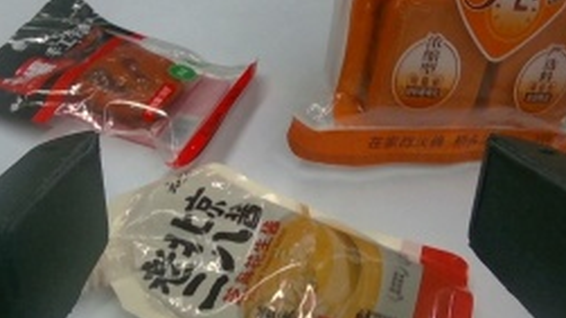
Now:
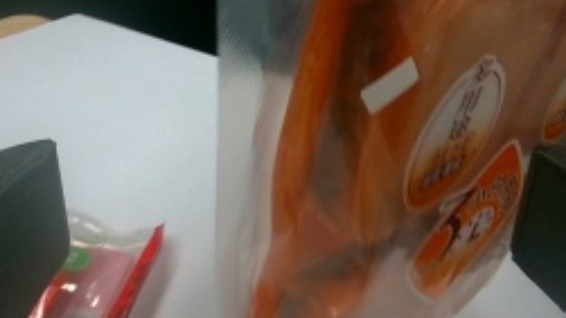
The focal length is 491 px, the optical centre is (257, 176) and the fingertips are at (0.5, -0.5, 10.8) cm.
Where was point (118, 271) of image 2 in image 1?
[217, 92]
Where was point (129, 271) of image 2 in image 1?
[226, 92]
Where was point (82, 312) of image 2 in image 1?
[187, 116]
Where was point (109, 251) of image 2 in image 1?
[210, 79]
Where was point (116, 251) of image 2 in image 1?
[215, 79]
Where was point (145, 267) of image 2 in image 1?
[240, 89]
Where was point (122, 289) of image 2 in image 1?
[221, 102]
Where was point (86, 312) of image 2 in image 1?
[191, 116]
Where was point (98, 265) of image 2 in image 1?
[200, 86]
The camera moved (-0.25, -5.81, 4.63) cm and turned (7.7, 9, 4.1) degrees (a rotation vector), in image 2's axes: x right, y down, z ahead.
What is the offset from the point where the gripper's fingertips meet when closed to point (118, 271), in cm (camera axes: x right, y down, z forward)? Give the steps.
In image 1: (217, 92)
Lens distortion: small
Without the rotation = (217, 92) rotated by (-7.7, -9, -4.1) degrees = (135, 163)
Disparity in y = 163 - 271 = -108 px
Pixels from centre = 163 - 176 = -13 px
Depth = (focal length · move down - pixels from centre · move ahead) / disparity = (491 · (-5.81) - (-13) · 4.63) / (-108) = (-2852.71 - (-60.19)) / (-108) = -2792.52 / (-108) = 25.9 cm
Right of the camera = (x - centre x) · depth / focal length = (118 - 257) · 25.9 / 491 = -7.3 cm
Down from the camera = (y - centre y) · depth / focal length = (271 - 176) · 25.9 / 491 = 5.0 cm
Offset = (right, down, depth) - fingertips = (-7.3, 5.0, 25.9) - (0.5, -0.5, 10.8) = (-7.8, 5.5, 15.1) cm
Is that point where the fingertips would close? no
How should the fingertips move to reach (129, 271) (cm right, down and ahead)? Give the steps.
In image 1: (226, 92)
Lens distortion: small
Without the rotation = (226, 92) rotated by (-7.7, -9, -4.1) degrees = (144, 163)
Disparity in y = 163 - 271 = -108 px
Pixels from centre = 163 - 176 = -13 px
Depth = (focal length · move down - pixels from centre · move ahead) / disparity = (491 · (-5.81) - (-13) · 4.63) / (-108) = (-2852.71 - (-60.19)) / (-108) = -2792.52 / (-108) = 25.9 cm
Right of the camera = (x - centre x) · depth / focal length = (129 - 257) · 25.9 / 491 = -6.8 cm
Down from the camera = (y - centre y) · depth / focal length = (271 - 176) · 25.9 / 491 = 5.0 cm
Offset = (right, down, depth) - fingertips = (-6.8, 5.0, 25.9) - (0.5, -0.5, 10.8) = (-7.3, 5.5, 15.1) cm
Is that point where the fingertips would close? no
